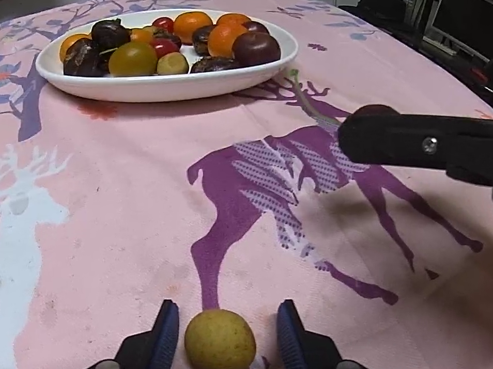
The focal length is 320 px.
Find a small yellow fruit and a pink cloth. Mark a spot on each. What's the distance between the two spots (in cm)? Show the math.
Small yellow fruit: at (219, 345), depth ≈ 10.5 cm
Pink cloth: at (107, 212), depth ≈ 15.8 cm
Difference across the image ≈ 7.7 cm
Depth difference = 15.8 - 10.5 = 5.3 cm
Total distance = √(difference across the image² + depth difference²) = √(7.7² + 5.3²) = 9.3 cm
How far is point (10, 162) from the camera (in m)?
0.179
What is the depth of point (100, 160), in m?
0.181
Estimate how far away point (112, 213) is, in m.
0.158
